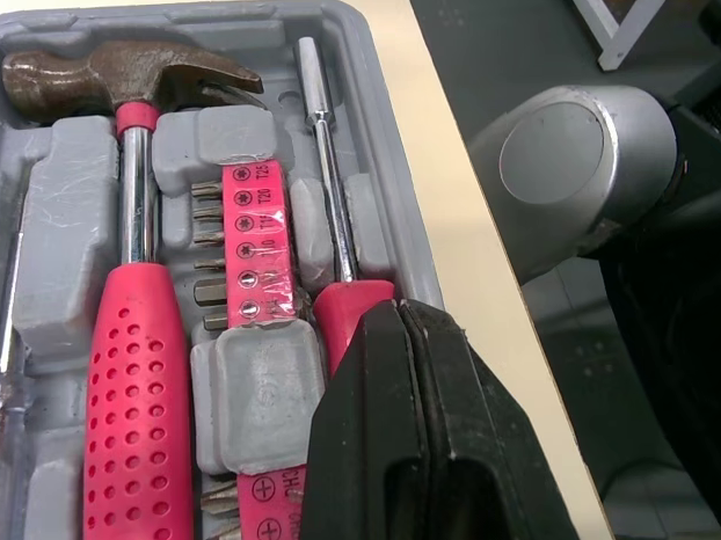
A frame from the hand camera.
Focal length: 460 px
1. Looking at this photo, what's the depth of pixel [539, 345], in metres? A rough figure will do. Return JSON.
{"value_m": 0.13}
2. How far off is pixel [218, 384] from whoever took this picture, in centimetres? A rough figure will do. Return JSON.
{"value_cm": 10}
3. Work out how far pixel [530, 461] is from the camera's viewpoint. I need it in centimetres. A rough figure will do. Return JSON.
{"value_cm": 6}
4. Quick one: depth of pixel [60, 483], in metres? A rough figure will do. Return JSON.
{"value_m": 0.09}
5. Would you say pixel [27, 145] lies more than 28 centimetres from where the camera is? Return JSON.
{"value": false}
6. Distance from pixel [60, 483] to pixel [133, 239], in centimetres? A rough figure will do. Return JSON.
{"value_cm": 6}
